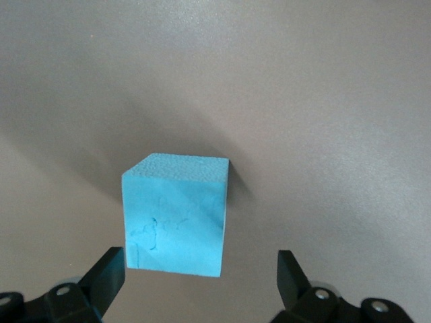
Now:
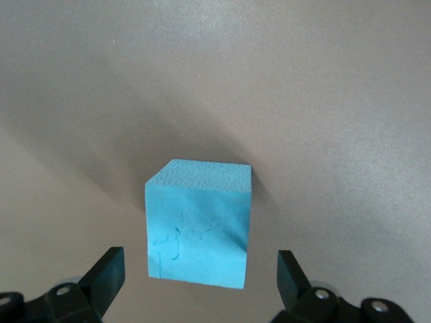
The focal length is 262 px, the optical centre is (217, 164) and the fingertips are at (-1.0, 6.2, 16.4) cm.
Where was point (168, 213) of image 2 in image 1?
[145, 204]
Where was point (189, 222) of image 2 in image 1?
[165, 212]
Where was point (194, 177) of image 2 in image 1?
[171, 169]
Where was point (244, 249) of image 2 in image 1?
[219, 238]
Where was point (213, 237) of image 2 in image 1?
[189, 227]
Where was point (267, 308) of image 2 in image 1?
[248, 299]
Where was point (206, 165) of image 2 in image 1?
[184, 159]
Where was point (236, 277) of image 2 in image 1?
[212, 266]
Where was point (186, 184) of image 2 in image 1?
[162, 175]
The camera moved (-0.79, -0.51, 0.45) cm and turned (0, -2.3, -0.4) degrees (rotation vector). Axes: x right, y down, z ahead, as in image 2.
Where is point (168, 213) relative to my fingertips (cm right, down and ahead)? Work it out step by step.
Same point in image 1: (145, 204)
Lens distortion: small
With the camera's turn undone = (145, 204) rotated by (0, 2.3, 0.4) degrees = (156, 203)
Shift in x = 156 - 168 = -12 px
Pixels from centre = 156 - 217 = -61 px
Depth = (focal length * move right - pixels from centre * move ahead) / shift = (262 * (-0.79) - (-61) * 0.45) / (-12) = (-206.98 - (-27.45)) / (-12) = -179.53 / (-12) = 15.0 cm
Right of the camera = (x - centre x) * depth / focal length = (168 - 217) * 15.0 / 262 = -2.8 cm
Down from the camera = (y - centre y) * depth / focal length = (213 - 164) * 15.0 / 262 = 2.8 cm
Offset = (right, down, depth) - fingertips = (-2.8, 2.8, 15.0) - (-1.0, 6.2, 16.4) = (-1.8, -3.4, -1.4) cm
Would closing now pinch that exact spot? no
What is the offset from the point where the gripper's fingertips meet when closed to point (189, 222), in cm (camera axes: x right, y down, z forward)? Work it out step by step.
Same point in image 1: (165, 212)
Lens distortion: small
With the camera's turn undone = (165, 212) rotated by (0, 2.3, 0.4) degrees = (176, 211)
Shift in x = 176 - 189 = -13 px
Pixels from centre = 176 - 217 = -41 px
Depth = (focal length * move right - pixels from centre * move ahead) / shift = (262 * (-0.79) - (-41) * 0.45) / (-13) = (-206.98 - (-18.45)) / (-13) = -188.53 / (-13) = 14.5 cm
Right of the camera = (x - centre x) * depth / focal length = (189 - 217) * 14.5 / 262 = -1.5 cm
Down from the camera = (y - centre y) * depth / focal length = (222 - 164) * 14.5 / 262 = 3.2 cm
Offset = (right, down, depth) - fingertips = (-1.5, 3.2, 14.5) - (-1.0, 6.2, 16.4) = (-0.5, -3.0, -1.9) cm
Would closing now pinch that exact spot? no
